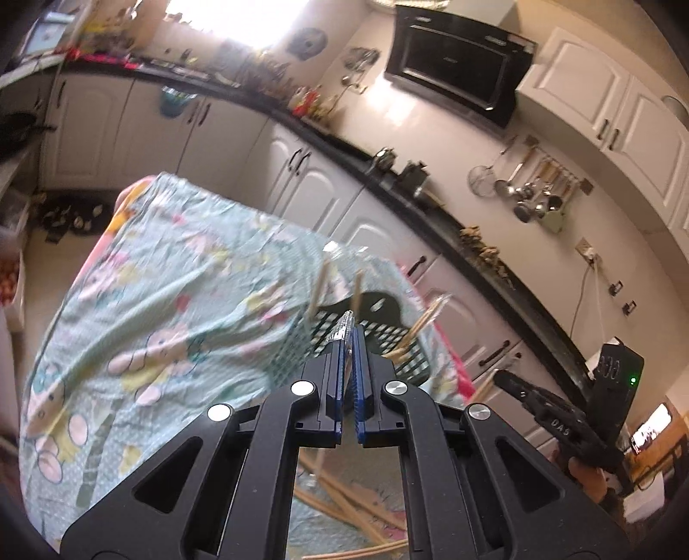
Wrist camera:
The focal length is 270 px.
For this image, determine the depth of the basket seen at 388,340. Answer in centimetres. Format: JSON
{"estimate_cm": 36}

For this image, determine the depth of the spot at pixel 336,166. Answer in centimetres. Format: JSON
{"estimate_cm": 105}

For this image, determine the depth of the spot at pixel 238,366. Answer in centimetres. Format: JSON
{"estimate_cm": 30}

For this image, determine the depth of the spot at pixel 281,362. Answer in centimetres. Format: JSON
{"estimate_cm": 29}

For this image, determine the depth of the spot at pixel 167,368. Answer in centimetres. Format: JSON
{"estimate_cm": 24}

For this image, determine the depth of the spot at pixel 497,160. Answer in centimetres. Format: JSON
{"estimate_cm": 111}

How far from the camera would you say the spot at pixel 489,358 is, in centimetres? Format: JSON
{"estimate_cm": 73}

